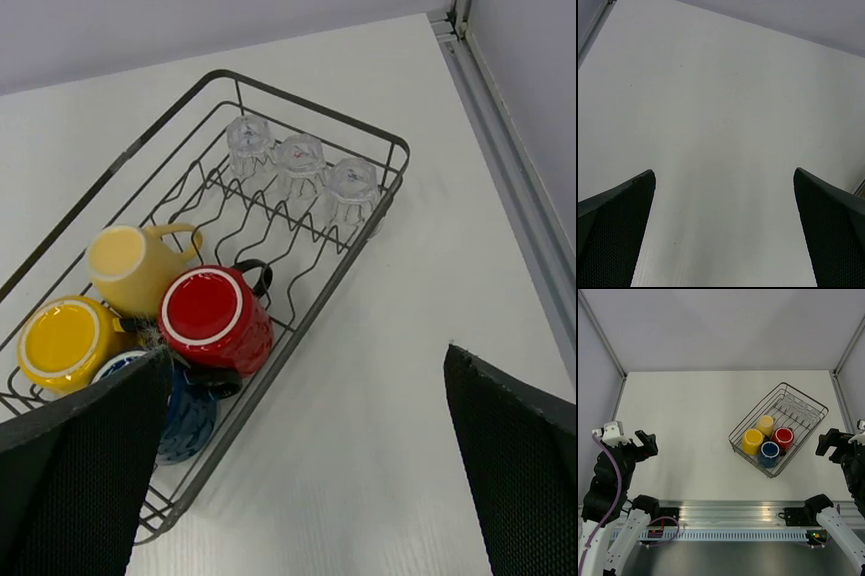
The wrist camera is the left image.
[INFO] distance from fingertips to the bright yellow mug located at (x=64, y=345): 31.7 centimeters.
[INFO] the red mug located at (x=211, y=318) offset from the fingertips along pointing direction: 15.1 centimeters.
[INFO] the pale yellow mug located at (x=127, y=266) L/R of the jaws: Left.
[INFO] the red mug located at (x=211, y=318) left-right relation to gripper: Left.
